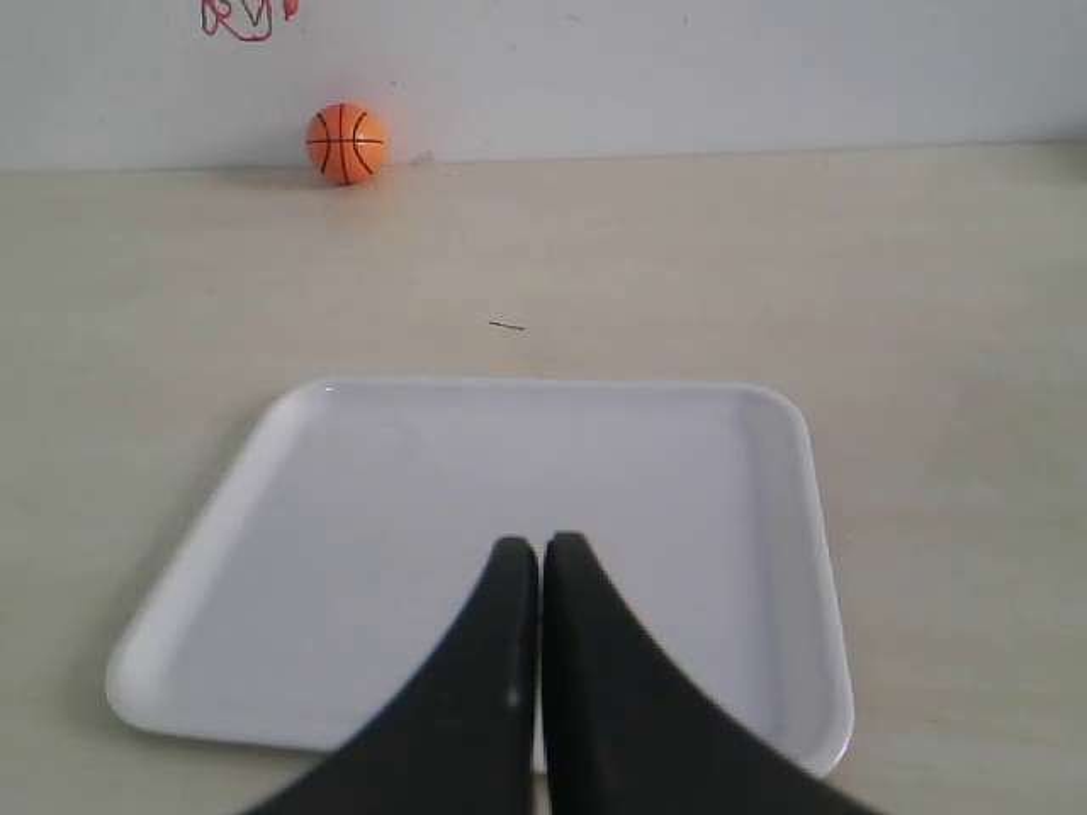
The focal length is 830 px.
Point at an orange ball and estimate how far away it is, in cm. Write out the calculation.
Location: (345, 140)
Endpoints: (346, 104), (346, 184)
Span in pixels = 184 − 104 = 80 px
Actual span ≈ 6.2 cm
Depth = focal length × actual span / span in pixels = 830 × 6.2 / 80 = 64.3 cm
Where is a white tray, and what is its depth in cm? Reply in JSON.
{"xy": [333, 556], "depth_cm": 35.7}
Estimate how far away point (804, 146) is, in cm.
65.3
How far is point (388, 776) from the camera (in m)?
0.064
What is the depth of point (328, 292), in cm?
54.0
